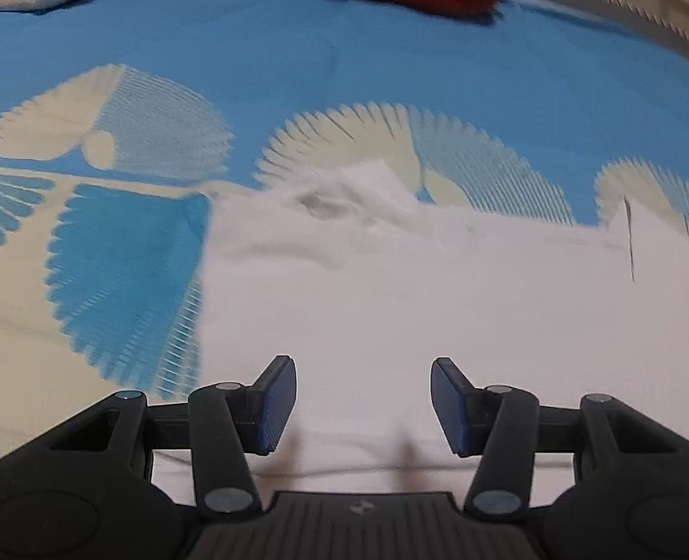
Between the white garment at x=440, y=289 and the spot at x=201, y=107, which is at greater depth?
The spot at x=201, y=107.
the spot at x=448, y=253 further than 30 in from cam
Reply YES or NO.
NO.
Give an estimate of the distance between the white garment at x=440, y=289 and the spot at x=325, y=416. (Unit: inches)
About 4.9 in.
